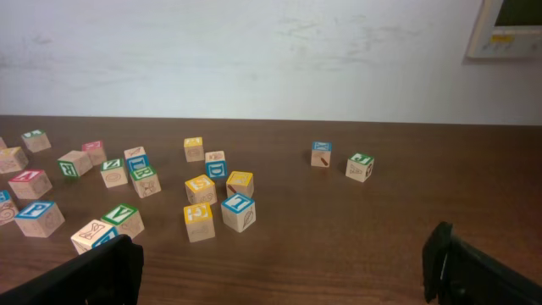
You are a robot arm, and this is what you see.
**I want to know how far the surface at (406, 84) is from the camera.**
About 56.6 cm

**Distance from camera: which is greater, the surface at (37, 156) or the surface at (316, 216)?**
The surface at (37, 156)

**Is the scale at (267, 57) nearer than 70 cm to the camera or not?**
There isn't a scale in this view.

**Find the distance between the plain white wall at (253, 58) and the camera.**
About 56.7 cm

